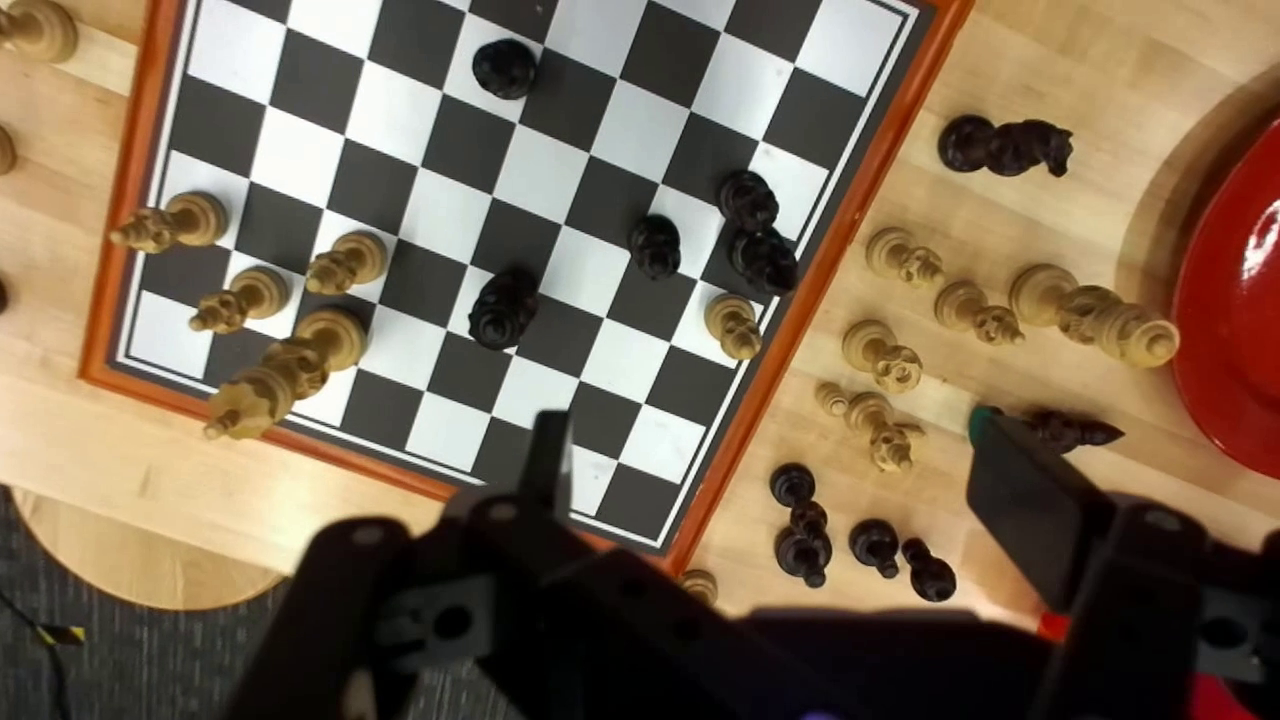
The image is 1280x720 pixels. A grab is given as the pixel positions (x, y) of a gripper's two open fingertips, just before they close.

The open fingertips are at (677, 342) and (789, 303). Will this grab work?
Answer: Yes

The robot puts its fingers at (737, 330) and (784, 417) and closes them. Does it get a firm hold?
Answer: No

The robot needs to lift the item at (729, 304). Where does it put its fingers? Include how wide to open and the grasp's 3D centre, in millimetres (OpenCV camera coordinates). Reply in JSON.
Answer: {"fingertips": [[676, 329], [791, 328]], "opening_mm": 60, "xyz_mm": [49, -17, 384]}

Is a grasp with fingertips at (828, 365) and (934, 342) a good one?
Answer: Yes

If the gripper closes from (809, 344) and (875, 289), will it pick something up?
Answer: No

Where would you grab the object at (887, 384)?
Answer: [[850, 383], [912, 325]]

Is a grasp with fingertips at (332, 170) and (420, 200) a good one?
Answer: No

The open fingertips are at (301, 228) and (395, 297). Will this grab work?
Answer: Yes

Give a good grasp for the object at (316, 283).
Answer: [[312, 227], [381, 301]]

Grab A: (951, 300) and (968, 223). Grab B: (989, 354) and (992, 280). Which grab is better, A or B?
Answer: B

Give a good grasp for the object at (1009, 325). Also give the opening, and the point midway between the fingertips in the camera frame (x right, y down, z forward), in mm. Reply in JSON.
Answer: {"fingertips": [[932, 340], [1035, 295]], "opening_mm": 58, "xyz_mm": [185, -23, 397]}

